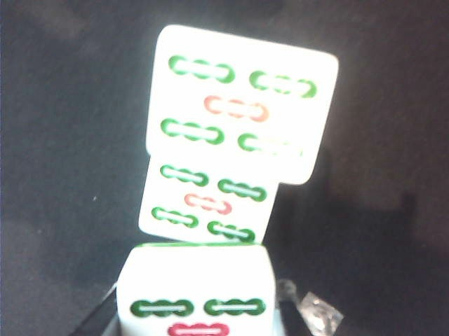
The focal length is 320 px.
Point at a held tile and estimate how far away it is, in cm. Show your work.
Location: (195, 280)
Edges: (116, 289), (275, 289)
Size in the image = 275 - 116 = 159 px
True size ≈ 4.5 cm
Distance from the camera = focal length * true size / size in the image = 320 * 4.5 / 159 = 9.1 cm
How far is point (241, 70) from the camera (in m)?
0.081
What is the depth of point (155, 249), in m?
0.098
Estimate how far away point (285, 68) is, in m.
0.080
